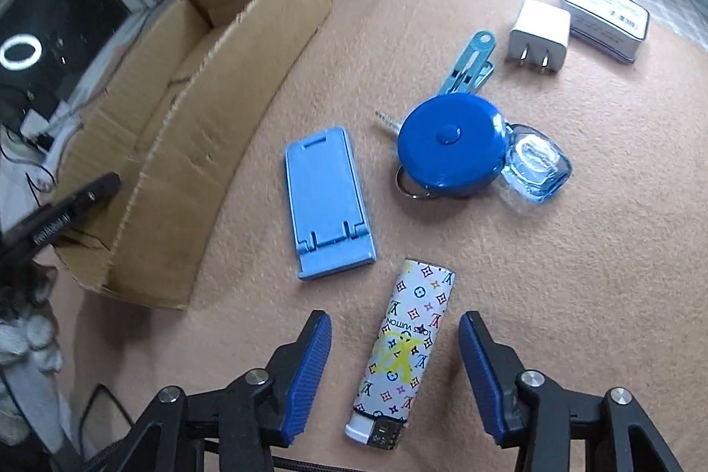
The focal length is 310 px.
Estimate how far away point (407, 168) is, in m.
0.131
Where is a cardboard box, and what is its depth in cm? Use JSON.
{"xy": [175, 119], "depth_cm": 10.5}
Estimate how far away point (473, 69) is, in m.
0.137
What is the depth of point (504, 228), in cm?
13.3
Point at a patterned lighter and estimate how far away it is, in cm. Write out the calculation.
Pixel: (418, 302)
Opposite edges: (374, 345), (427, 363)
Apparent size = sqrt((427 - 374)^2 + (363 - 345)^2) = 56 px
Real size: about 2.2 cm
Depth = focal length * real size / apparent size = 310 * 2.2 / 56 = 12.2 cm
